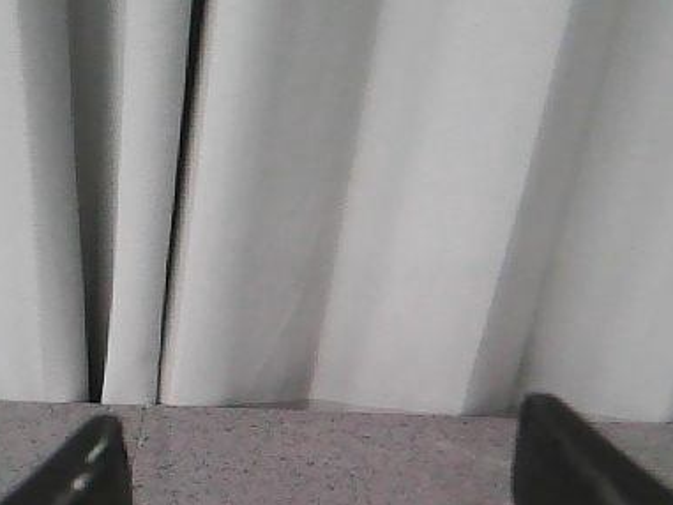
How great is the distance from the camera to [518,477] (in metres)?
0.113

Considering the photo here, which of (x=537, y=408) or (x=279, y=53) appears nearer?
(x=537, y=408)

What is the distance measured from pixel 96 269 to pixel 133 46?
0.590ft

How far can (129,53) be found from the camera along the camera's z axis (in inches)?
20.26

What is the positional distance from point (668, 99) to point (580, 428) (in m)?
0.546

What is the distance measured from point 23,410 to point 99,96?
0.243 m

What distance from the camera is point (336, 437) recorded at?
0.649 m

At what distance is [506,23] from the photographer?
1.785 ft

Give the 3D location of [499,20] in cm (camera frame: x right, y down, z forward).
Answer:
(10.1, -14.5, 54.4)

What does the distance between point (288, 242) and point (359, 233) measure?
55 millimetres

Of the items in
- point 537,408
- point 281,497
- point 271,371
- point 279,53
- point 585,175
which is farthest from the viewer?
point 271,371

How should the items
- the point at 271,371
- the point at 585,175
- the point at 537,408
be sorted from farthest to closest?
the point at 271,371 > the point at 585,175 > the point at 537,408

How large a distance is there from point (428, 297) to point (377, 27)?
0.665ft

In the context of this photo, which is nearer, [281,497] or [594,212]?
[281,497]

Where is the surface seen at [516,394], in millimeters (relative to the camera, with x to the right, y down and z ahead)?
(149, 117, 728)

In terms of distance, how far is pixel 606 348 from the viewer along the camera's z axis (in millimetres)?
695

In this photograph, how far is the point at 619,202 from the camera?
63.9 centimetres

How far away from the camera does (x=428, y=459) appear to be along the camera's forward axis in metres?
0.639

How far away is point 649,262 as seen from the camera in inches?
25.70

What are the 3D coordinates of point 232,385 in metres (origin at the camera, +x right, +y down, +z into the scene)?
(-0.080, 0.103, 0.671)

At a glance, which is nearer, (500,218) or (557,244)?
(500,218)

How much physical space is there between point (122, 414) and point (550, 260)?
13.39 inches

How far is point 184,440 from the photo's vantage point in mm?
628
